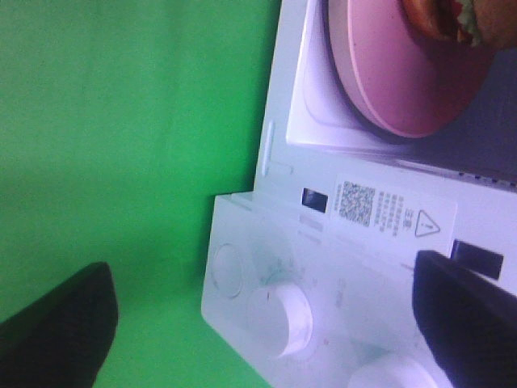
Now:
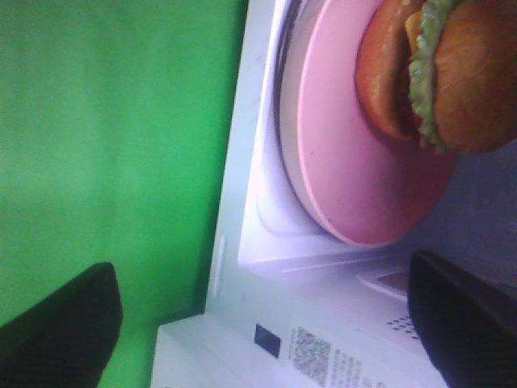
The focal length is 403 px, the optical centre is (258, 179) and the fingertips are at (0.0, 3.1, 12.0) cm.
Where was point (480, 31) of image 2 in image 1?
out of view
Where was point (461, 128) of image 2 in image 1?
[498, 14]
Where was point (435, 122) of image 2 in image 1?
[474, 9]
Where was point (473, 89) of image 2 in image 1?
out of view
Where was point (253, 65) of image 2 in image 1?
out of view
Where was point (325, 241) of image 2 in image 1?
[362, 136]
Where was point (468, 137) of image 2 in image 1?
[504, 25]
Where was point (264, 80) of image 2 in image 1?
out of view
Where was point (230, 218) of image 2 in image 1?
[278, 104]
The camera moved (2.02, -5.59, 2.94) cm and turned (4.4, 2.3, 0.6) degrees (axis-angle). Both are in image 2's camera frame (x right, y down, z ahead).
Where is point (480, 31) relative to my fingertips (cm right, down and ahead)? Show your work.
Same point in image 1: out of view, so can't triangulate
Depth by eye ≈ 22.7 cm
Right of the camera ≈ 12.3 cm
Down from the camera ≈ -8.2 cm
Offset = (right, down, depth) - fingertips = (12.3, -8.2, 22.7) - (0.0, 3.1, 12.0) = (12.3, -11.3, 10.7) cm
Would closing now pinch that exact spot? no
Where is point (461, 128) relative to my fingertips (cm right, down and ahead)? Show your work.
Same point in image 1: (498, 14)
Lens distortion: small
With the camera's turn undone = (498, 14) rotated by (-4.4, -2.3, -0.6) degrees = (469, 50)
Parallax in y = 50 - 128 = -78 px
Pixels from centre = 50 - 179 = -129 px
Depth = (focal length × move down - pixels from centre × move ahead) / parallax = (403 × (-5.59) - (-129) × 2.94) / (-78) = (-2252.77 - (-379.26)) / (-78) = -1873.51 / (-78) = 24.0 cm
Right of the camera ≈ 11.9 cm
Down from the camera ≈ -3.0 cm
Offset = (right, down, depth) - fingertips = (11.9, -3.0, 24.0) - (0.0, 3.1, 12.0) = (11.9, -6.1, 12.0) cm
Would closing now pinch that exact spot? no
